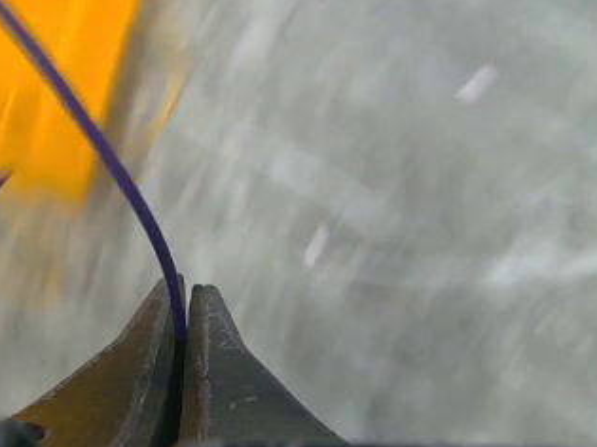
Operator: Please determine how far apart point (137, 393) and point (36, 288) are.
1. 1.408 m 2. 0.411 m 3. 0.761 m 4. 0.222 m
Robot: 4
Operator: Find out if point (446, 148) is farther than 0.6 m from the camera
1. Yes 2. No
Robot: 2
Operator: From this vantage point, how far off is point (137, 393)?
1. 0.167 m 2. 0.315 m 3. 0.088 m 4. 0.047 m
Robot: 3
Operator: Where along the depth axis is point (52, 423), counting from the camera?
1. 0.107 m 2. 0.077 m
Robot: 2
